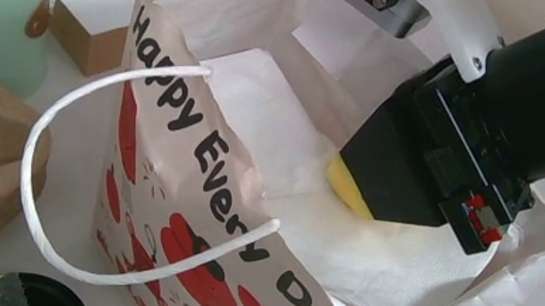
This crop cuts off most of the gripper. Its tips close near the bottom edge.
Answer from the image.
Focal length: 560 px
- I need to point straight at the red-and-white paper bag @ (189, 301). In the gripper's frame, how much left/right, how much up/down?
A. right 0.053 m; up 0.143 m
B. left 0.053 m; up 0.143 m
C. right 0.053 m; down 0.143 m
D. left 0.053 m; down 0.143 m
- D
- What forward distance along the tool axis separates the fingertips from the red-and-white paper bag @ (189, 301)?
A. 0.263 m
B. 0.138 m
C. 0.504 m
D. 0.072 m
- B
